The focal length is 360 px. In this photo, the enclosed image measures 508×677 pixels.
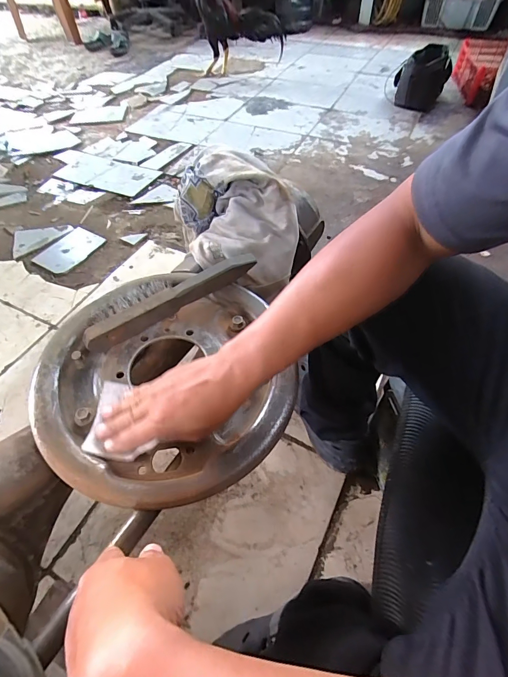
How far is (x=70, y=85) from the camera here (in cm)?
178.8

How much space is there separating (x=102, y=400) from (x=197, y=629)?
420mm

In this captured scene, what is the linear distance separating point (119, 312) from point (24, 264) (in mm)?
799

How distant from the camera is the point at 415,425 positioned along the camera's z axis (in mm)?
518

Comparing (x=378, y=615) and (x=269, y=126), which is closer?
(x=378, y=615)

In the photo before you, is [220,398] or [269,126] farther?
[269,126]

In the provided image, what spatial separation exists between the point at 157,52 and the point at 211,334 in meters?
2.084

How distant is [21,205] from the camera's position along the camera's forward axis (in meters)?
1.219

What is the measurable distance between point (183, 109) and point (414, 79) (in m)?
0.926

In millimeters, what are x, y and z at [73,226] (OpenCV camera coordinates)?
(-573, -355, 1145)

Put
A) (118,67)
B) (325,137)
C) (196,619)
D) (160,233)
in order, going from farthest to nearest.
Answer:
(118,67), (325,137), (160,233), (196,619)

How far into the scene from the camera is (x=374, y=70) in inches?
58.68

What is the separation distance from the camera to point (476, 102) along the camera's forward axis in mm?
1300

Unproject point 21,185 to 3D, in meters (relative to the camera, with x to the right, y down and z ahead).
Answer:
(-0.822, -0.543, 1.280)

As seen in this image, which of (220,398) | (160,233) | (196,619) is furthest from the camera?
(160,233)

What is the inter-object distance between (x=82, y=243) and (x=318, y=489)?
37.80 inches

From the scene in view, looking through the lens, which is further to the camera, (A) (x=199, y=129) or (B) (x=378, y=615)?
(A) (x=199, y=129)

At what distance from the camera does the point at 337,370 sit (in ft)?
1.734

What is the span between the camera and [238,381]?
33.9 centimetres

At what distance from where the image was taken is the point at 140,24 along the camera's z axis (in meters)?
1.914

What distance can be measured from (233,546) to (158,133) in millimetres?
1554

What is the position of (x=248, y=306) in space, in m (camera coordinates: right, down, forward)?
(-0.007, -0.043, 0.482)

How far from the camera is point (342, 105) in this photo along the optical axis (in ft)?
4.689
